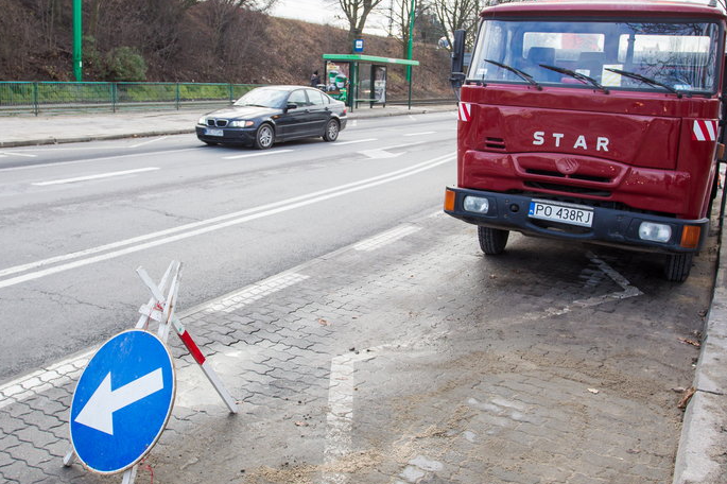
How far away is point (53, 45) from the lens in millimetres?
33118

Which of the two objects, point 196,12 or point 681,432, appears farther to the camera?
point 196,12

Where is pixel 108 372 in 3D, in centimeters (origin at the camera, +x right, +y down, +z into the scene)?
(-120, 61, 342)

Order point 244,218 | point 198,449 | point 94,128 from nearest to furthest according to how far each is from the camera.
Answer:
point 198,449, point 244,218, point 94,128

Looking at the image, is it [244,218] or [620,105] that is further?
[244,218]

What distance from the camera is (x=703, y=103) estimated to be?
578 cm

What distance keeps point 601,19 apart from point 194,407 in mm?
4698

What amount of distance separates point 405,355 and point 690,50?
358cm

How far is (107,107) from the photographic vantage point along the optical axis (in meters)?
25.8

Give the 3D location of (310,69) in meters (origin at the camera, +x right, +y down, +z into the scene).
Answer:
(-3.60, -11.72, 48.95)

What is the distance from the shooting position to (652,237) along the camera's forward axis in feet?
19.6

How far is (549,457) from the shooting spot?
3.75m

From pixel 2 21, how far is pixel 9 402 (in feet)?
105

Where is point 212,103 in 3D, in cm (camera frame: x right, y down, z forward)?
(-629, -579, 3018)

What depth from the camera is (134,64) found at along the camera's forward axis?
111 feet

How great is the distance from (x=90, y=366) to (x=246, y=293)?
2.90 metres

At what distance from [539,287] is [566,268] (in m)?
0.89

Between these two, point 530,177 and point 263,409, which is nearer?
point 263,409

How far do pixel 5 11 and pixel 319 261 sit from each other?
102 ft

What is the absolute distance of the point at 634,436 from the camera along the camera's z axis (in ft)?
13.2

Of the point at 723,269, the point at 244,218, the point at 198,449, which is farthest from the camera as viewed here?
the point at 244,218

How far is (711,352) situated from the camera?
499cm

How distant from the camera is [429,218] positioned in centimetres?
1012
